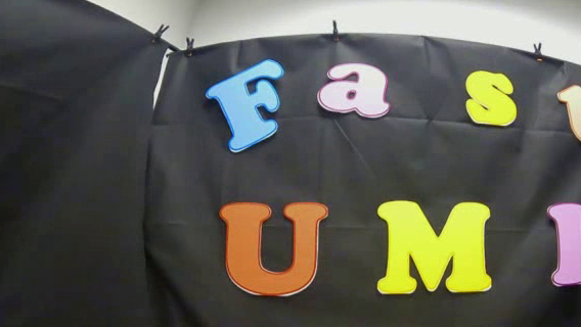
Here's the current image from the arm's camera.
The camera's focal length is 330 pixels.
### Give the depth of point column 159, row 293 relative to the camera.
roughly 34.4 in

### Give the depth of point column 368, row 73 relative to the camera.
roughly 39.5 in

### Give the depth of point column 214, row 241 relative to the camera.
roughly 35.6 in

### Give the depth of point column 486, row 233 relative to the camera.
roughly 29.8 in

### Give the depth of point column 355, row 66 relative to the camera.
roughly 40.3 in

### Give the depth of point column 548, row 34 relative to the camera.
roughly 36.2 in

